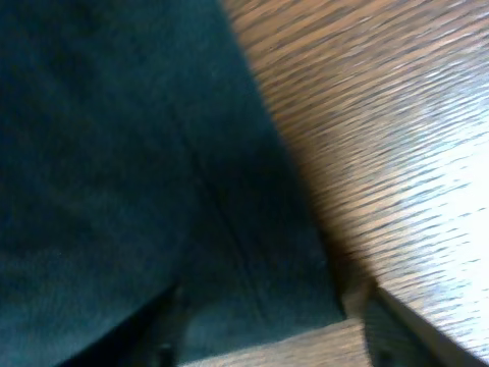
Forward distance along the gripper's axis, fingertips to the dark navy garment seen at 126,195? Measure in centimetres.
0.6 centimetres
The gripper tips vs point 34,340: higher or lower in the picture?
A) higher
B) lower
A
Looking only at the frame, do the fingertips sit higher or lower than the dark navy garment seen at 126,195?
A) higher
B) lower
B
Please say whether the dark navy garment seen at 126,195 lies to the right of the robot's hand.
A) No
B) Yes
A
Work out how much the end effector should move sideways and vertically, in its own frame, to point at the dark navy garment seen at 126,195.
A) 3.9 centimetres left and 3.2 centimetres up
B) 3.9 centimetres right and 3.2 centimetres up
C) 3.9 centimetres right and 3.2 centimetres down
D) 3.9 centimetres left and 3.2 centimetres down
A
